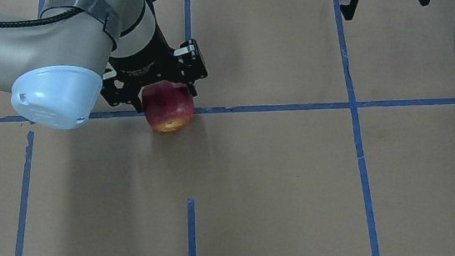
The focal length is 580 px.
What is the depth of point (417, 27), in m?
0.920
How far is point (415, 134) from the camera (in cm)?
84.9
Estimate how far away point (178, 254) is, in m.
0.796
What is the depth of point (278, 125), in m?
0.867
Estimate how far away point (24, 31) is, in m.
0.542
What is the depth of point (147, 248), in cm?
80.1
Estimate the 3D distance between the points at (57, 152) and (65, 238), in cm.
13.3
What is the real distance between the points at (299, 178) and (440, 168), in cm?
20.1
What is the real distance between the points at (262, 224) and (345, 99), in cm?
23.4
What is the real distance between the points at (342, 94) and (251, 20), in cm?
19.2
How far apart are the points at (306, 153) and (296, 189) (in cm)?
5.8
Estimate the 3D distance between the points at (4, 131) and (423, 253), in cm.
62.7
